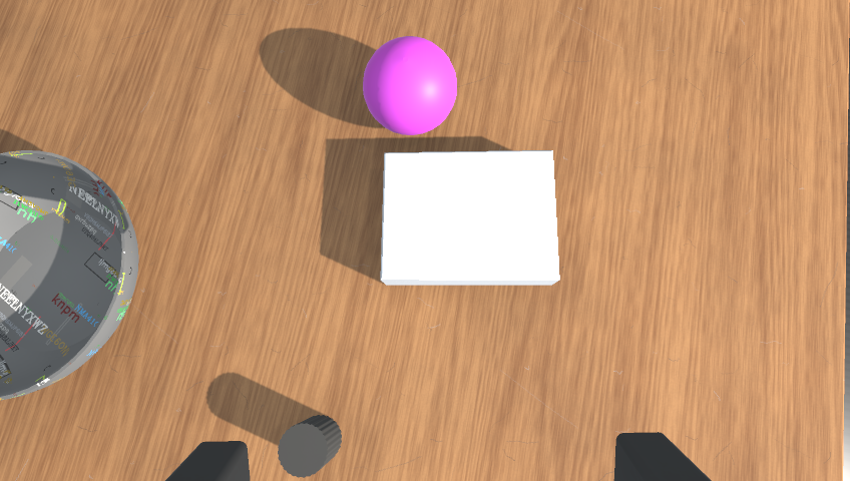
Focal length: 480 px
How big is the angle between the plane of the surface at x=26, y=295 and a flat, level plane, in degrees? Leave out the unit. 0
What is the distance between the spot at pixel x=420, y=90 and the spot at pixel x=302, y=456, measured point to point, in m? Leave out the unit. 0.153
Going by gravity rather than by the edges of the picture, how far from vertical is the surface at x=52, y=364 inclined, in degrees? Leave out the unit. 49
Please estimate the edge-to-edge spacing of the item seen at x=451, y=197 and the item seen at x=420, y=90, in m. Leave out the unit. 0.009
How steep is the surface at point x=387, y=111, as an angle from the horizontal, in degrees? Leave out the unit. 65
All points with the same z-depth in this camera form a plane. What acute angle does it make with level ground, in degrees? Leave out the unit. 13
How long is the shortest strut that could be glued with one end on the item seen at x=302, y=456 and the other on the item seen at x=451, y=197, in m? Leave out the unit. 0.062
